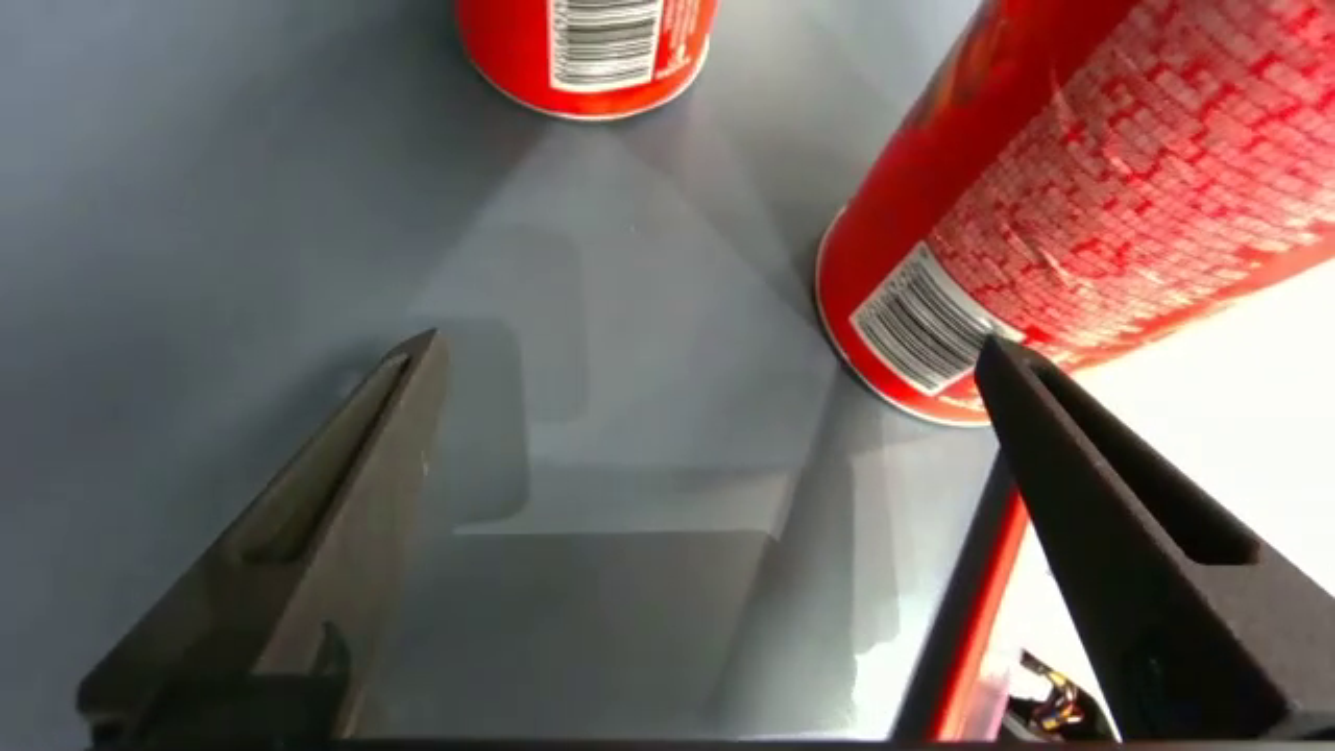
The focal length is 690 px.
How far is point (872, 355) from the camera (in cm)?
14.9
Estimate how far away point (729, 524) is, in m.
0.14
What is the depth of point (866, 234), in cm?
13.8
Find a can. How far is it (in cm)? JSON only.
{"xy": [591, 59], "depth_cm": 15.6}
